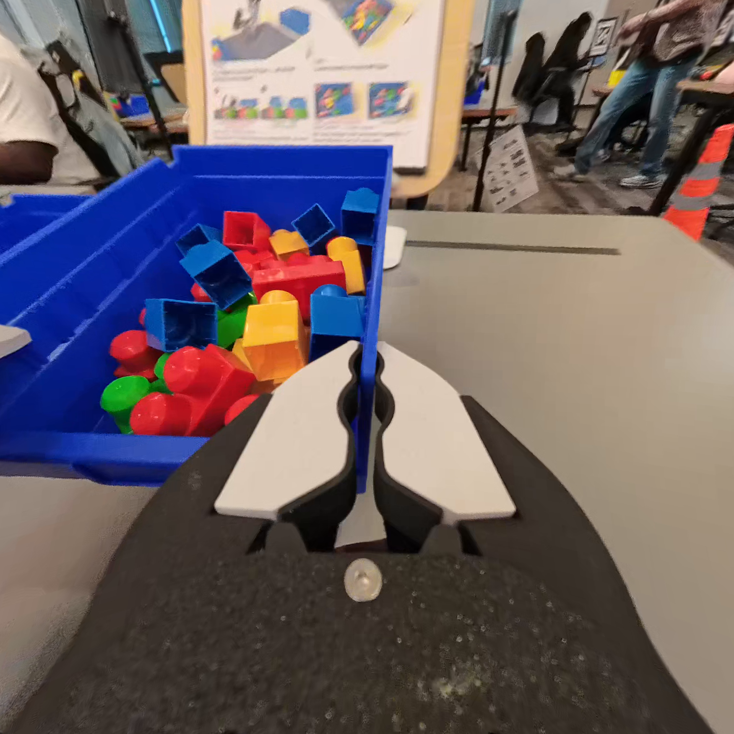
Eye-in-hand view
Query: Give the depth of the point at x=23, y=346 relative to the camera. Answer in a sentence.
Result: The point at x=23, y=346 has a depth from the camera of 17.3 centimeters.
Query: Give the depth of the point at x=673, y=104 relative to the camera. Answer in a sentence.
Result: The point at x=673, y=104 has a depth from the camera of 252.1 centimeters.
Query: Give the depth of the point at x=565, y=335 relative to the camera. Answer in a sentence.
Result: The point at x=565, y=335 has a depth from the camera of 34.6 centimeters.
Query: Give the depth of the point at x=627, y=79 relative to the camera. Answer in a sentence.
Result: The point at x=627, y=79 has a depth from the camera of 268.5 centimeters.
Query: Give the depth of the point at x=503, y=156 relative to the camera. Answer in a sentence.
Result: The point at x=503, y=156 has a depth from the camera of 198.2 centimeters.
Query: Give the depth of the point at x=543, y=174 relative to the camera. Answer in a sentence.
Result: The point at x=543, y=174 has a depth from the camera of 333.8 centimeters.
